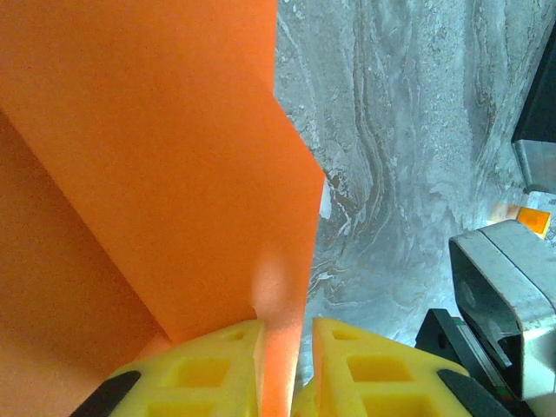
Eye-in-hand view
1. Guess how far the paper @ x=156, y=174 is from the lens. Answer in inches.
2.6 inches.
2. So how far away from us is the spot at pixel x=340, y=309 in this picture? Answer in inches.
6.4 inches.
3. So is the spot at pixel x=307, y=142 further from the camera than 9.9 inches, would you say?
No.
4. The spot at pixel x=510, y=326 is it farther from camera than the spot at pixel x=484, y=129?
No.
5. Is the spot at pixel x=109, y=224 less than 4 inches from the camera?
Yes.
